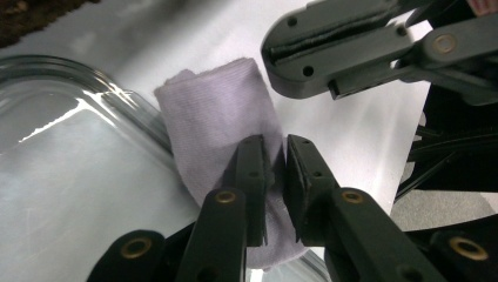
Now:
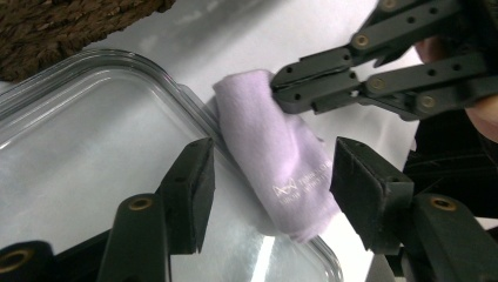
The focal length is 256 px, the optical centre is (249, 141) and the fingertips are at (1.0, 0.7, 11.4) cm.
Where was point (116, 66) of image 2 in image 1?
[39, 76]
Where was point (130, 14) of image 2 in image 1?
[43, 9]
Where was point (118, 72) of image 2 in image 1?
[41, 83]
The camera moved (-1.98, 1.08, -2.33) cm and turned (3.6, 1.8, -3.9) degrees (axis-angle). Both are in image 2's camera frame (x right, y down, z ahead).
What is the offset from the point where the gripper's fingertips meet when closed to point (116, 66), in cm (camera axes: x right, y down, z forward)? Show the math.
Same point in image 1: (39, 76)
Lens distortion: small
Corrected for the turn = (39, 76) rotated by (-3.6, -1.8, 3.9) degrees = (33, 77)
Shift in x = 33 - 116 = -83 px
Pixels from centre = 33 - 249 = -216 px
Depth = (focal length · move right - pixels from centre · move ahead) / shift = (256 · (-1.98) - (-216) · (-2.33)) / (-83) = (-506.88 - 503.28) / (-83) = -1010.16 / (-83) = 12.2 cm
Right of the camera = (x - centre x) · depth / focal length = (116 - 249) · 12.2 / 256 = -6.3 cm
Down from the camera = (y - centre y) · depth / focal length = (66 - 141) · 12.2 / 256 = -3.6 cm
Offset = (right, down, depth) - fingertips = (-6.3, -3.6, 12.2) - (1.0, 0.7, 11.4) = (-7.3, -4.3, 0.8) cm
If I closed now, would that point be between the fingertips? no
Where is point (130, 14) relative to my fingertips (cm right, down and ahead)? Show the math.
Same point in image 1: (43, 9)
Lens distortion: small
Corrected for the turn = (43, 9) rotated by (-3.6, -1.8, 3.9) degrees = (45, 12)
Shift in x = 45 - 130 = -85 px
Pixels from centre = 45 - 249 = -204 px
Depth = (focal length · move right - pixels from centre · move ahead) / shift = (256 · (-1.98) - (-204) · (-2.33)) / (-85) = (-506.88 - 475.32) / (-85) = -982.2 / (-85) = 11.6 cm
Right of the camera = (x - centre x) · depth / focal length = (130 - 249) · 11.6 / 256 = -5.4 cm
Down from the camera = (y - centre y) · depth / focal length = (14 - 141) · 11.6 / 256 = -5.8 cm
Offset = (right, down, depth) - fingertips = (-5.4, -5.8, 11.6) - (1.0, 0.7, 11.4) = (-6.4, -6.5, 0.2) cm
If I closed now, would that point be between the fingertips? no
